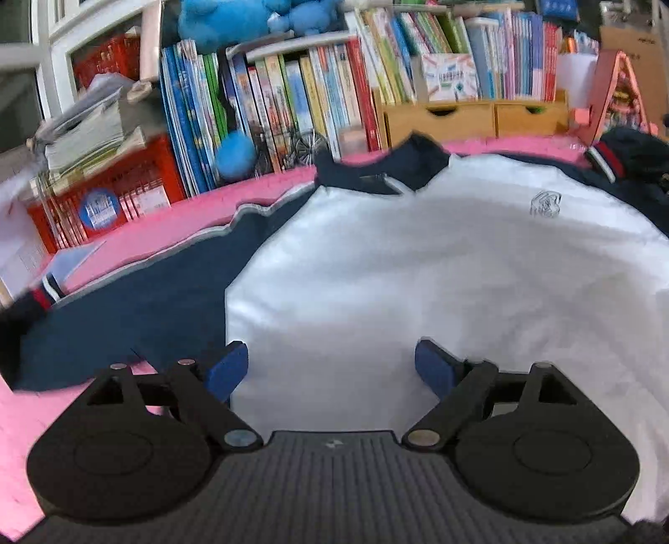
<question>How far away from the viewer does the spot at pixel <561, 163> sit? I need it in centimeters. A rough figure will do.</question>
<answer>29 centimeters or so.</answer>
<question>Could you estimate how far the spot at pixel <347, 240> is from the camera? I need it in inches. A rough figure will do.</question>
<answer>About 10 inches from the camera.</answer>
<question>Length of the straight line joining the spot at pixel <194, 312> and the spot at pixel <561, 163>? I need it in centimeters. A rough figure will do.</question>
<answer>That's roughly 42 centimeters.</answer>
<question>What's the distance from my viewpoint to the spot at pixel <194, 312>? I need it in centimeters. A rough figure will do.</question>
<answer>Around 21 centimeters.</answer>
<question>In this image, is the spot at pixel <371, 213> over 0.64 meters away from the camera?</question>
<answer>No.</answer>
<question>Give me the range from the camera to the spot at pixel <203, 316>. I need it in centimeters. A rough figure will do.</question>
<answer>Depth: 20 centimeters.</answer>
